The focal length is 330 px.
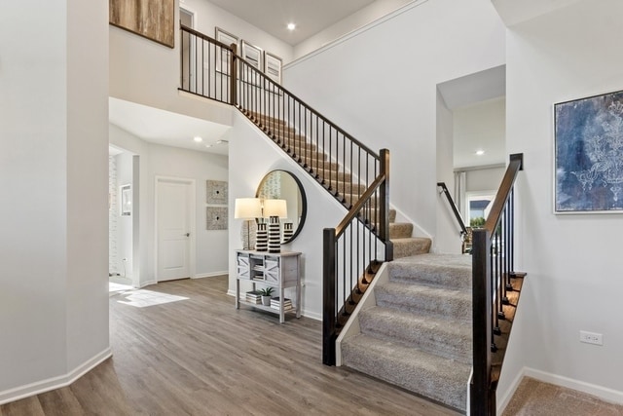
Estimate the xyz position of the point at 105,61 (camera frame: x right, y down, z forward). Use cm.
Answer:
(-188, -133, 299)

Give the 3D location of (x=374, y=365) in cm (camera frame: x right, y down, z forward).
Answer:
(49, 123, 255)

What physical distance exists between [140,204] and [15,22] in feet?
13.5

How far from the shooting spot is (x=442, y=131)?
14.3ft

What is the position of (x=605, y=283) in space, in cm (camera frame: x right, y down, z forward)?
(208, 54, 231)

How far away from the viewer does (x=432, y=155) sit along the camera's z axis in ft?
13.8

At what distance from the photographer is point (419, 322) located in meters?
2.65

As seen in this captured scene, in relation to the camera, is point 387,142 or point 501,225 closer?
point 501,225

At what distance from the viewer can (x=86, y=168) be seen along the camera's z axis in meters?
2.73

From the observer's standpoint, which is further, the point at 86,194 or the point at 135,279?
the point at 135,279

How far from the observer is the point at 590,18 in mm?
2389

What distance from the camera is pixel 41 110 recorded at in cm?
245

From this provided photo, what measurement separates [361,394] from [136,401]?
1545mm

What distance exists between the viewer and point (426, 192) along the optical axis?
4285 mm

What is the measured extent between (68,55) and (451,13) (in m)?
4.09

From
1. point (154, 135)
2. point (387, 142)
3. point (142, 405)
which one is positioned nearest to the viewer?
point (142, 405)

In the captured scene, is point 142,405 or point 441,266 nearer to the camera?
point 142,405

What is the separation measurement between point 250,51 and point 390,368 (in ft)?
22.6

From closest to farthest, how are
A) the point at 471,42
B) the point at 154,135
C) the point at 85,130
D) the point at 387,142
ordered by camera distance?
the point at 85,130 → the point at 471,42 → the point at 387,142 → the point at 154,135

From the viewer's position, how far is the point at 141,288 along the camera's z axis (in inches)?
232

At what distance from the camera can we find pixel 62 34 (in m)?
2.53

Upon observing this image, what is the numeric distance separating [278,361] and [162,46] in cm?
437

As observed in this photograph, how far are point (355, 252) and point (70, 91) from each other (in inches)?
120
